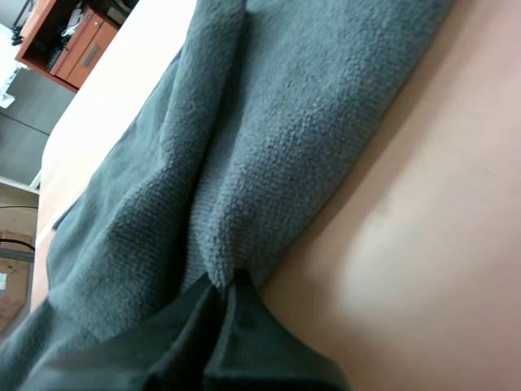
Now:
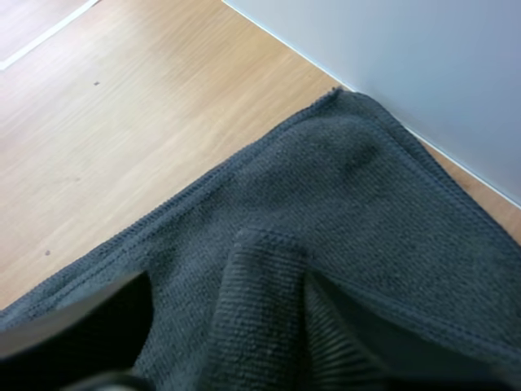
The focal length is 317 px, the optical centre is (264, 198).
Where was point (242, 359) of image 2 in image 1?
moved
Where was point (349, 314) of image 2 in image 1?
on the gripper
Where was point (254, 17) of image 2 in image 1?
out of view
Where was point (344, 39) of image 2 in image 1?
out of view
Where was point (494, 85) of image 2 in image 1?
out of view
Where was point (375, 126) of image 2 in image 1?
out of view
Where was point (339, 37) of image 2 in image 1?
out of view
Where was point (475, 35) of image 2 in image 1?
out of view
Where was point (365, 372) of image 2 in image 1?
on the gripper
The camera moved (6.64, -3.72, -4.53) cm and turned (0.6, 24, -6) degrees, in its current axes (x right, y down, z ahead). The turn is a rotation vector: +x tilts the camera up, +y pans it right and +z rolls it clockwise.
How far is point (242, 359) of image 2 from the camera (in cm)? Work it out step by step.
In image 1: it moved, so can't triangulate
Estimated depth ≈ 11.2 cm
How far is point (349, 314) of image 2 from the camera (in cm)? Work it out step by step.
In image 1: it moves with the camera, so can't triangulate
Estimated depth ≈ 8.4 cm
